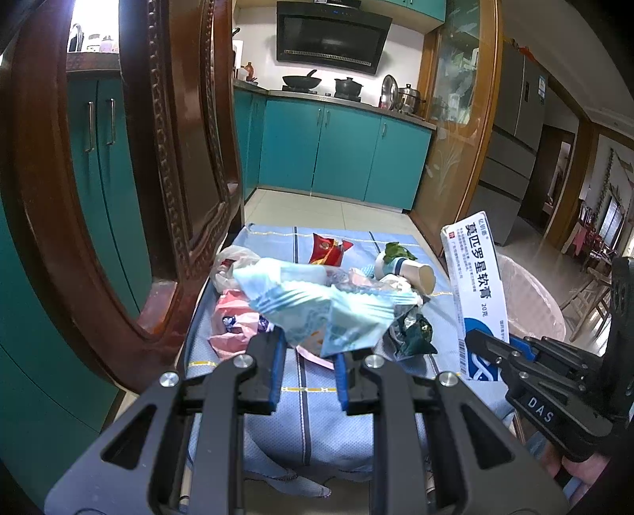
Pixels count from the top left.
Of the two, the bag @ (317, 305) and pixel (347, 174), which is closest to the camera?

The bag @ (317, 305) is closest.

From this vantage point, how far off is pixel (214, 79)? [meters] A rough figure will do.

Depth: 0.33m.

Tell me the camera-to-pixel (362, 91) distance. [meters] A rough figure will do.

About 1.76m.

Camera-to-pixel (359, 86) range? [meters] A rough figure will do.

Around 1.63m.

